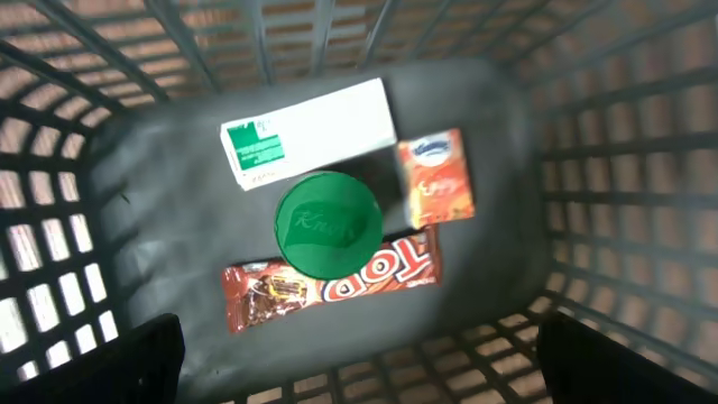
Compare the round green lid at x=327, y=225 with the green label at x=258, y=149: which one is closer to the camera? round green lid
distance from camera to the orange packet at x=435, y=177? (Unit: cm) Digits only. 28.6
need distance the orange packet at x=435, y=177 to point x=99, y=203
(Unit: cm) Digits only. 25.0
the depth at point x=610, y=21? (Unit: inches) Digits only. 8.5
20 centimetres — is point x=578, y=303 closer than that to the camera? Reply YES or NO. NO
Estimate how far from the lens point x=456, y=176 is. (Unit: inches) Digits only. 11.4
